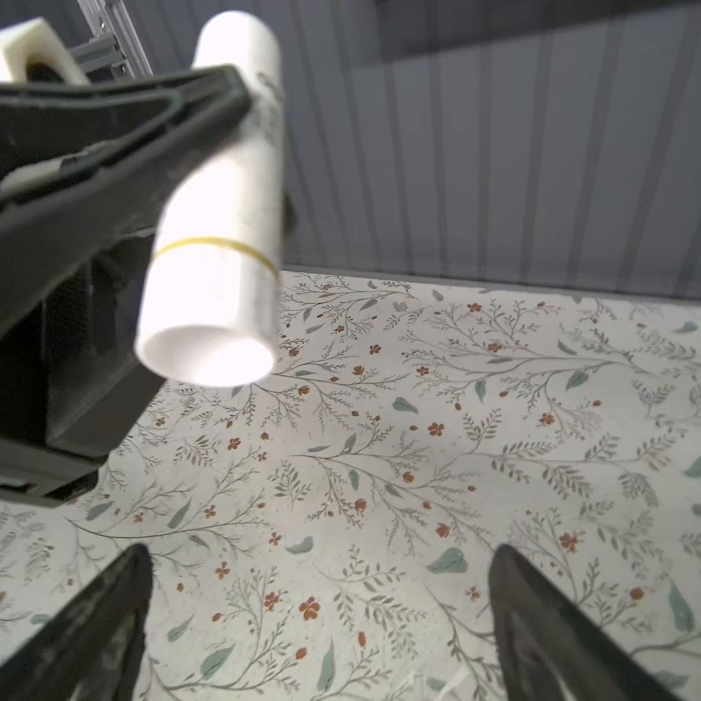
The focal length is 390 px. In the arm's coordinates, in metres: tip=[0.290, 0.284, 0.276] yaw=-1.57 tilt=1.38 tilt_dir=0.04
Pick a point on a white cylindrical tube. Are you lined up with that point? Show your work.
White cylindrical tube: at (217, 243)
Going straight down, the gripper lands: below the picture
Error right in the picture ~ -0.001 m
Error up in the picture ~ 0.019 m
Picture right, in the arm's axes = (cos(yaw), sin(yaw)) = (cos(-1.57), sin(-1.57)) = (0.001, -1.000)
Picture up, in the arm's axes = (-sin(yaw), cos(yaw)) = (1.000, 0.001)
Move = error right * picture right + error up * picture up = -0.001 * (0.001, -1.000) + 0.019 * (1.000, 0.001) = (0.019, 0.001) m
New position = tip + move = (0.290, 0.284) + (0.019, 0.001) = (0.309, 0.285) m
Distance to move = sqrt(0.019**2 + 0.001**2) = 0.019 m
Lined up (within 0.02 m)? 0.019 < 0.02, so yes
